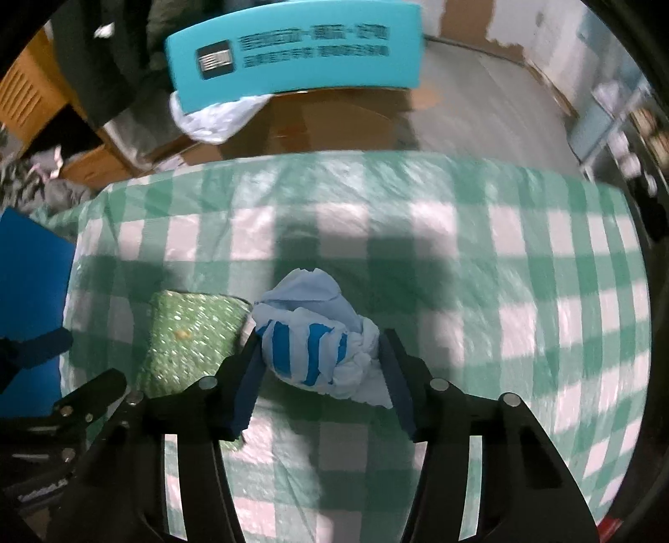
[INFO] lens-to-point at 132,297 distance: 6 inches
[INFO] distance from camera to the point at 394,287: 6 inches
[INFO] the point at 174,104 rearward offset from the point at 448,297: 6 inches
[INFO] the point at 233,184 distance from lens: 7 inches
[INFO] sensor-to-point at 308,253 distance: 6 inches
